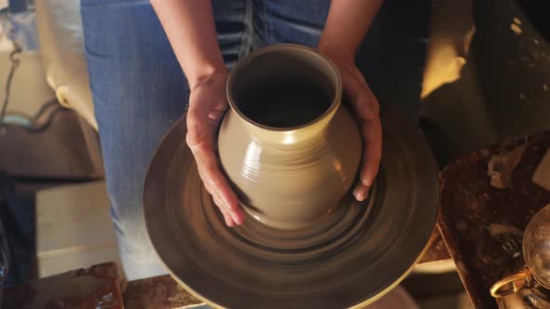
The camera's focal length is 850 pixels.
The width across the clay jug seen at x=289, y=137 works out to 0.163 meters.
The estimated width of the rim of clay vessel seen at x=312, y=61 is 0.129 meters.
The camera is separated from the rim of clay vessel seen at x=312, y=61 by 0.985 meters.
The distance from the clay jug seen at x=289, y=137 to the rim of clay vessel seen at x=312, y=61 is 0.114 meters.
